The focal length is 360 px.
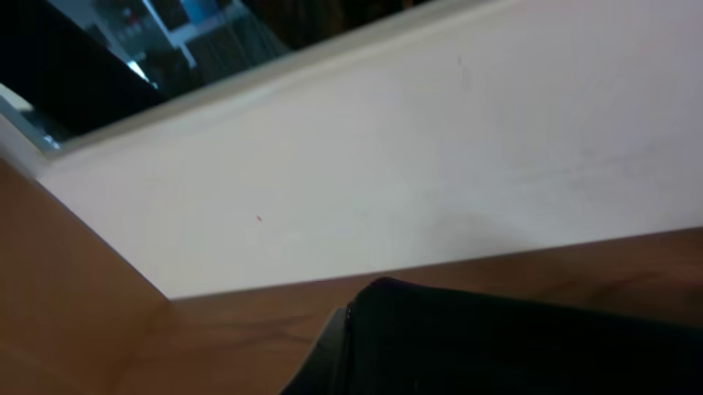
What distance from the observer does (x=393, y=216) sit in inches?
21.60

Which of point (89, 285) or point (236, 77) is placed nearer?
point (236, 77)

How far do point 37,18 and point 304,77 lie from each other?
0.378 metres

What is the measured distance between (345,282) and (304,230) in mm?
124

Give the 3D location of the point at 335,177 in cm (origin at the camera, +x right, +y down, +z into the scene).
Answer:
(-2.7, -3.1, 51.9)

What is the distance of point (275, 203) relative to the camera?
0.567 meters

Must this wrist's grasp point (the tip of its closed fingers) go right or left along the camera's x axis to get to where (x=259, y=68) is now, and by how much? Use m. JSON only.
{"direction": "left", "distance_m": 0.125}

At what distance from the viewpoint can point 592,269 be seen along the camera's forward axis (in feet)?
1.601

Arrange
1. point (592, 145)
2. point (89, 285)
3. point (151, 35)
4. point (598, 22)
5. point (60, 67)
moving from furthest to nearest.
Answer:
point (89, 285) → point (60, 67) → point (151, 35) → point (592, 145) → point (598, 22)

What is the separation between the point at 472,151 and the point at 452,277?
0.694ft

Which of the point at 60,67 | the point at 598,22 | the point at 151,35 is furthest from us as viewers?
the point at 60,67

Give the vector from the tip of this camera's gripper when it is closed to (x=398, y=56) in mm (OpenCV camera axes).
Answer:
(51, -196, 313)

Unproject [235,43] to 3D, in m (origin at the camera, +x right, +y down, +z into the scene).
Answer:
(-0.155, -0.202, 0.463)

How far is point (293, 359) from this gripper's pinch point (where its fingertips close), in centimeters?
51.3

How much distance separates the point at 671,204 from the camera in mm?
468

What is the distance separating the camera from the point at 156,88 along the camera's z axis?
20.41 inches

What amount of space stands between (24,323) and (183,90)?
1.433 ft

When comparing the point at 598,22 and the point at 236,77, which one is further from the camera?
the point at 236,77

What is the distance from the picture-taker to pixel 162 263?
0.708 m

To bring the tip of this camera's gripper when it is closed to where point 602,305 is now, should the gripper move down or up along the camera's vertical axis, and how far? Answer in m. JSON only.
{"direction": "down", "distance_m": 0.102}

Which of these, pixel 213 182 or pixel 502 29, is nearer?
pixel 502 29

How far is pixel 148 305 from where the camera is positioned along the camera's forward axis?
29.10 inches

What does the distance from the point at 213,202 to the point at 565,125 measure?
51.9cm

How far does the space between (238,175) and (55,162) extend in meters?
0.330

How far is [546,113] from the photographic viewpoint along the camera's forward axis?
0.419 metres

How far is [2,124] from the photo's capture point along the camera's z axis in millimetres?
577

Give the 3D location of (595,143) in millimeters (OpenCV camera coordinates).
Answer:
(296, -68, 433)
